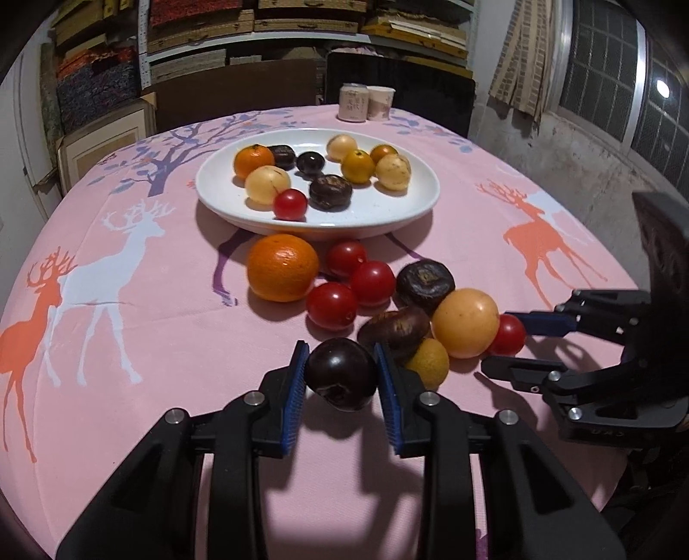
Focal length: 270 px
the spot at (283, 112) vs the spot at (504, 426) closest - The spot at (504, 426)
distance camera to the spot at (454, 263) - 0.219 m
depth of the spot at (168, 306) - 0.162 m
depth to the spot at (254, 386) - 0.135 m
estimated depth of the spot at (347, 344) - 0.107 m
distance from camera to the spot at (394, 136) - 0.460 m
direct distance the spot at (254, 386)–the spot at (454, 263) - 0.187 m
